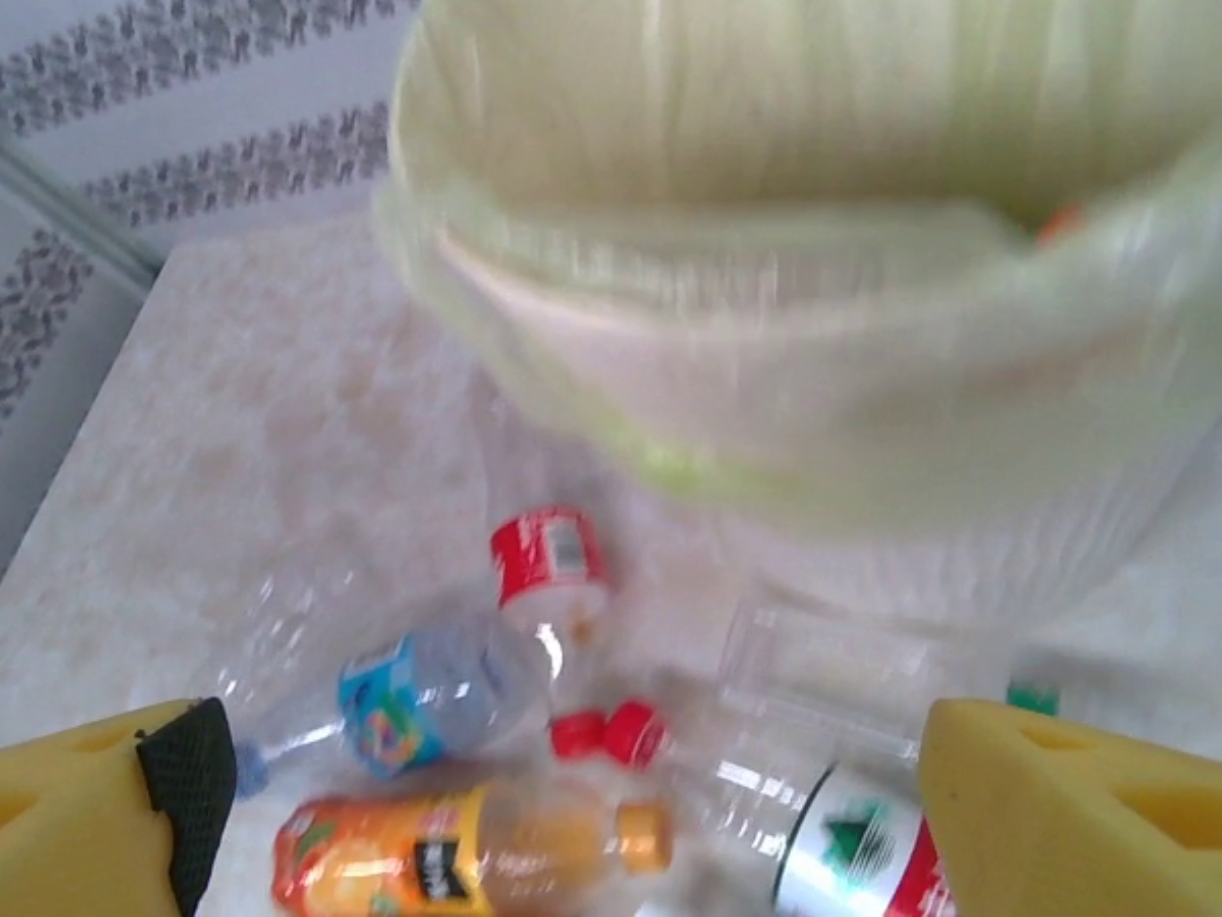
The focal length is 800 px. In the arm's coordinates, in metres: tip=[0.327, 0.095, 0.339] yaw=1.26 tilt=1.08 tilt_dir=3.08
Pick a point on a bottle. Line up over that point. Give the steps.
Bottle: at (526, 846)
Spot straight below the gripper: (870, 881)
Gap right in the picture: about -0.151 m
Gap up in the picture: about 0.022 m
Picture right, in the arm's axes = (cos(yaw), sin(yaw)) = (cos(1.26), sin(1.26)) = (0.306, 0.952)
Picture up, in the arm's axes = (-sin(yaw), cos(yaw)) = (-0.952, 0.306)
Move = gap right * picture right + gap up * picture up = -0.151 * (0.306, 0.952) + 0.022 * (-0.952, 0.306) = (-0.067, -0.137) m
New position = tip + move = (0.327, 0.095) + (-0.067, -0.137) = (0.260, -0.042) m
Distance to move = sqrt((-0.067)^2 + (-0.137)^2) = 0.153 m
Lined up already (within 0.02 m)? 0.153 >= 0.02, so no
